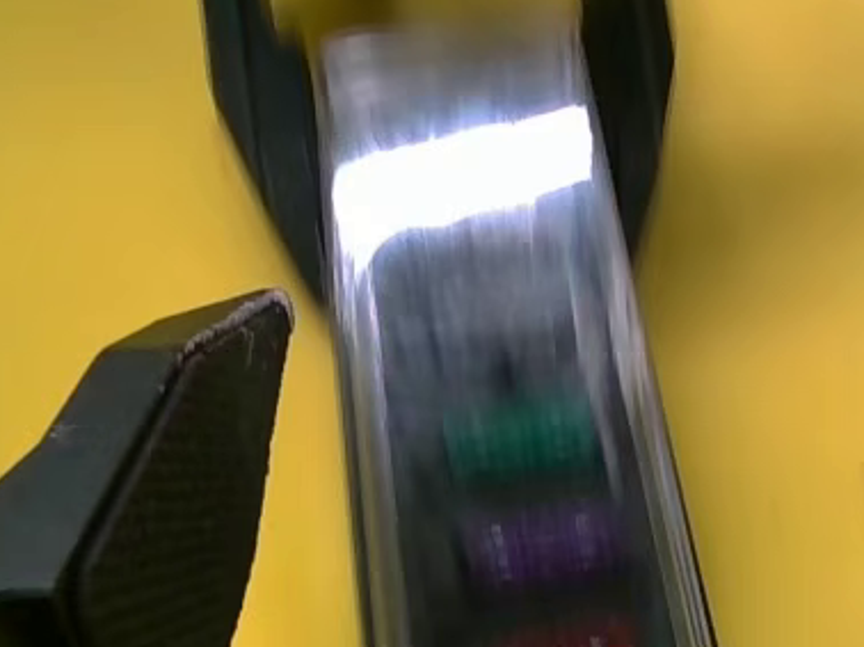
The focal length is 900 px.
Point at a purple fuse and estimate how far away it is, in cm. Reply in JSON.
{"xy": [554, 545], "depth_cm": 11.1}
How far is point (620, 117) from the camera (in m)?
0.161
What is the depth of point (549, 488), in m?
0.114
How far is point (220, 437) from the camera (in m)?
0.081
